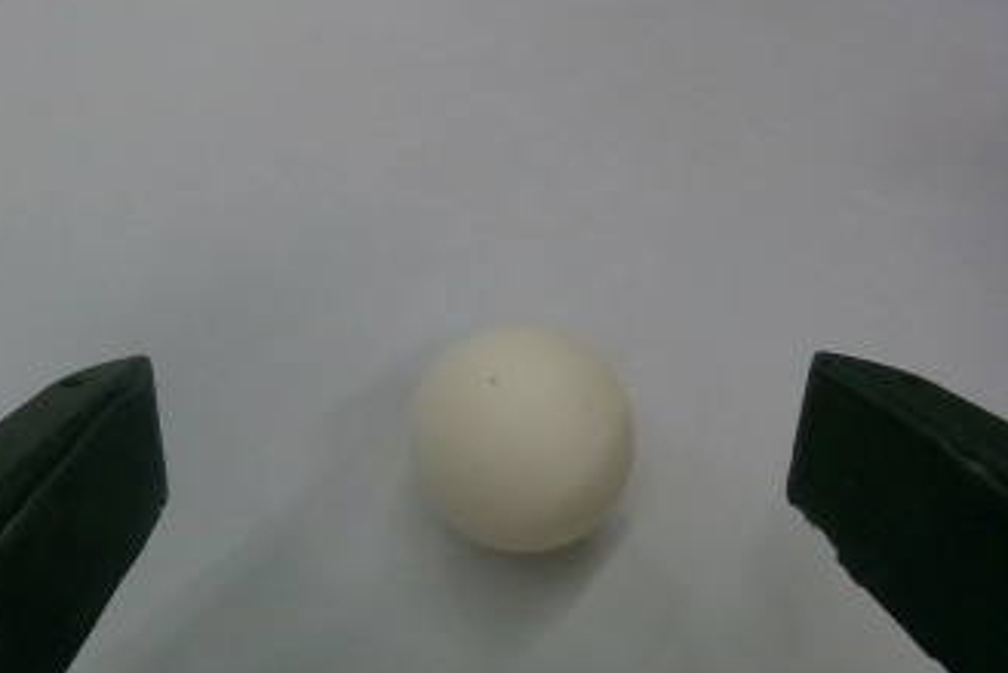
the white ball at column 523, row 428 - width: 3.6 centimeters.
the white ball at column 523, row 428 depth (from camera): 10.3 centimeters.
